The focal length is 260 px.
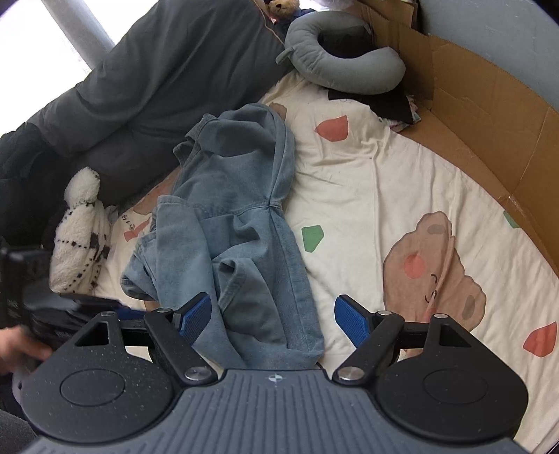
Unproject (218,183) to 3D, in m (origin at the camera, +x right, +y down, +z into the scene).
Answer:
(-0.115, -0.107, 0.490)

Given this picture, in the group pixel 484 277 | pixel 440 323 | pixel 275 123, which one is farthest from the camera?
pixel 275 123

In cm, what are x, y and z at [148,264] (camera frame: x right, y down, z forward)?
(-22.6, 4.7, 41.7)

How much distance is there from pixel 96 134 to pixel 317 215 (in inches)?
24.41

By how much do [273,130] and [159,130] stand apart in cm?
31.1

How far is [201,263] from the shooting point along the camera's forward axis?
0.406 meters

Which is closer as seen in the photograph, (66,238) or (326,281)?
(326,281)

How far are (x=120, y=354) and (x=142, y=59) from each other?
70.4cm

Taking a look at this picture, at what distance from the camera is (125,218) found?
2.123 ft

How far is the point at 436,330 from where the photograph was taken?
7.1cm

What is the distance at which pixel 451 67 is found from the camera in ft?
1.170

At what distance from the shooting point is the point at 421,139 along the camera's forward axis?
1.598 feet

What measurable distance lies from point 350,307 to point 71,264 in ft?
2.189

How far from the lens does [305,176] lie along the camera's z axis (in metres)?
0.505

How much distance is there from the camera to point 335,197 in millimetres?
466

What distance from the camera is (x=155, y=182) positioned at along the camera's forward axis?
2.301ft

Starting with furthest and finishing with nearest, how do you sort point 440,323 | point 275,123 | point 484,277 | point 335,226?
1. point 275,123
2. point 335,226
3. point 484,277
4. point 440,323

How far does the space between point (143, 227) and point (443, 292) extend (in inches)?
26.13

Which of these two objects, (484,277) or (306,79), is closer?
(484,277)

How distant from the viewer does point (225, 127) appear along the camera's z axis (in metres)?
0.470

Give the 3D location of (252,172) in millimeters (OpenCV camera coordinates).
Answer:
(-48, -125, 486)

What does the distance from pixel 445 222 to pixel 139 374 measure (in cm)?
45.0
